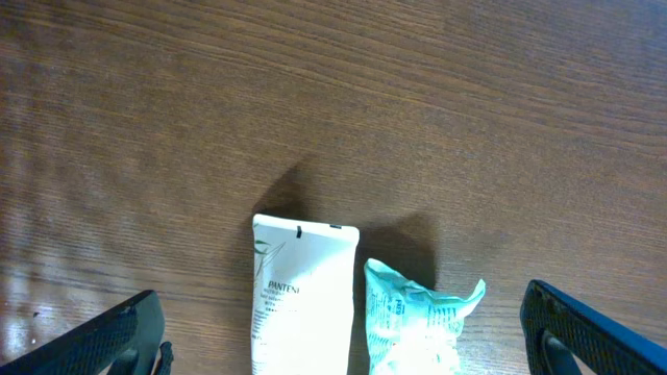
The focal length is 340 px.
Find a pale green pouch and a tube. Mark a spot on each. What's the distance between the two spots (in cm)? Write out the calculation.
Pale green pouch: pixel (415, 316), depth ~ 20.4 cm
Tube: pixel (304, 249), depth ~ 20.4 cm
Offset across the image ~ 7.8 cm
Depth offset = 20.4 - 20.4 = 0.0 cm
Straight-line distance = sqrt(offset across the image**2 + depth offset**2) = sqrt(7.8**2 + 0.0**2) = 7.8 cm
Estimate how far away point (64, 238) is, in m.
0.218
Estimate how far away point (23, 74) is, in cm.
20.4
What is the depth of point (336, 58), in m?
0.224
